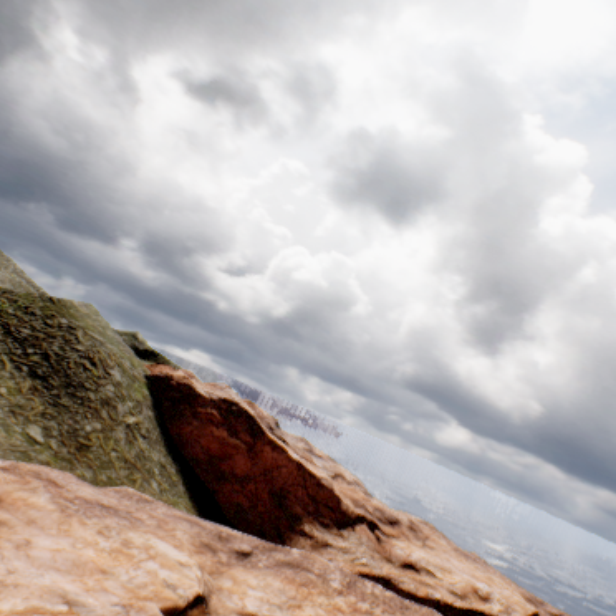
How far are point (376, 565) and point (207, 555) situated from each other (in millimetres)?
21614

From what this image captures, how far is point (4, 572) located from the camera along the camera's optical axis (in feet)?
72.7

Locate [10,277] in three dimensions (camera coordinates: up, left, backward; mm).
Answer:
(4472, 40147, -72606)

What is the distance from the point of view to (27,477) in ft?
95.5

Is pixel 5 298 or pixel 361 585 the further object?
pixel 5 298

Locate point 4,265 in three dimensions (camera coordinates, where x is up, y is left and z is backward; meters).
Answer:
(6.19, 42.08, -74.30)

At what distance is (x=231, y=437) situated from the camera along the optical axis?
51.4 metres

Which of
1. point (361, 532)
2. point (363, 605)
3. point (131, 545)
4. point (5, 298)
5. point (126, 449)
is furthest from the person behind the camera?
point (361, 532)

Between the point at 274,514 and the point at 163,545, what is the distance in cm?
1994

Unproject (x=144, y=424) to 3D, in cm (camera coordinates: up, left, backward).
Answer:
(-958, 1365, -4607)

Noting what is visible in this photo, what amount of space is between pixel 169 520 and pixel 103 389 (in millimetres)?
14292

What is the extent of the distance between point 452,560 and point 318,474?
20.2 meters

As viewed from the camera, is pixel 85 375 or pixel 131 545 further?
pixel 85 375

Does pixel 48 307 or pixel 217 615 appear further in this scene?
pixel 48 307

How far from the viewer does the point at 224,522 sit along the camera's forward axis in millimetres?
46622

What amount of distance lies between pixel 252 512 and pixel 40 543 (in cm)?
2531

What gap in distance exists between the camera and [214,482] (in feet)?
162

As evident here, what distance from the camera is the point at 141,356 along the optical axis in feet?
228

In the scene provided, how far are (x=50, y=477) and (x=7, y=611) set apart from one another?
11042 millimetres

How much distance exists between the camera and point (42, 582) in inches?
884

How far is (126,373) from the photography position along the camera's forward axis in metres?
48.5

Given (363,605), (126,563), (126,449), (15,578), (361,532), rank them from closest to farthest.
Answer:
(15,578), (126,563), (363,605), (126,449), (361,532)

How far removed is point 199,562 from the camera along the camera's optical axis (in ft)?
104
